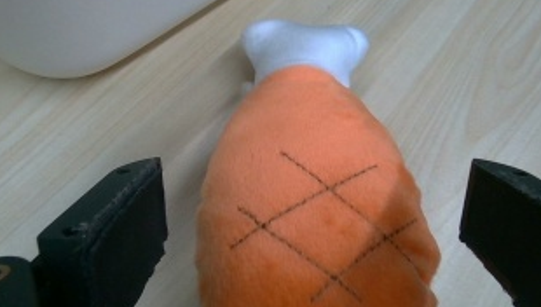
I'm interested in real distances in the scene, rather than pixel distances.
Checking: how far is point (431, 140) from point (68, 279)?
155 mm
How far back from the lens is point (212, 255)?
107 mm
How much farther away does point (283, 91) sit than point (262, 196)?
23 mm
Need depth of point (431, 140) from the camera.
172 mm
